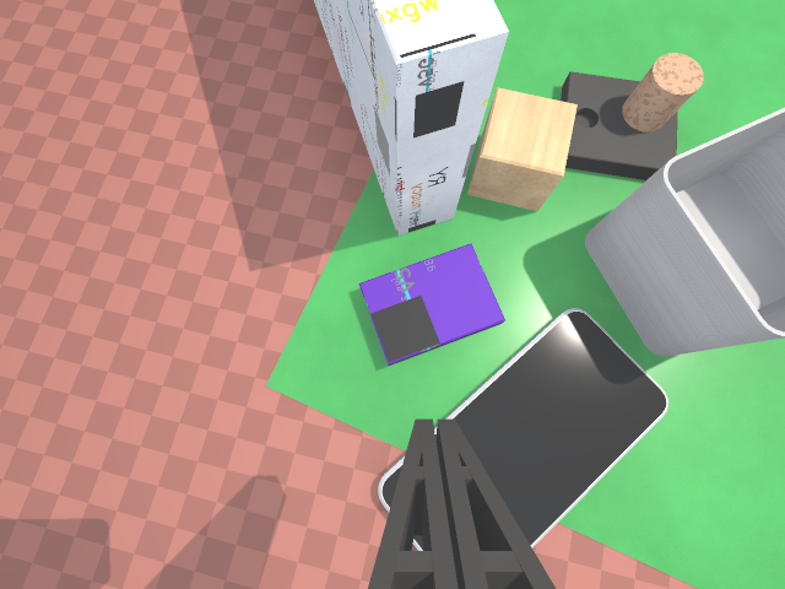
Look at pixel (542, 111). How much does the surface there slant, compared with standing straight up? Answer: roughly 90°
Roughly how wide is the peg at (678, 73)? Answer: roughly 25 mm
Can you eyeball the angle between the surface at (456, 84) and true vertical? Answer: roughly 0°
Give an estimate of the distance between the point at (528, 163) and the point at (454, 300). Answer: roughly 75 mm
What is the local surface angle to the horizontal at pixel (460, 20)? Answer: roughly 0°
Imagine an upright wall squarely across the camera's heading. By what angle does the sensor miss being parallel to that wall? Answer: roughly 76°
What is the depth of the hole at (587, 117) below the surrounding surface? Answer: roughly 6 mm
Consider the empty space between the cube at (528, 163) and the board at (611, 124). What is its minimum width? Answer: roughly 3 mm
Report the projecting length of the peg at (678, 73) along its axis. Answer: roughly 30 mm
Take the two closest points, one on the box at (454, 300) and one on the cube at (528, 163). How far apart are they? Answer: roughly 33 mm
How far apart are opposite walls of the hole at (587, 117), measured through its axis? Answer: roughly 13 mm
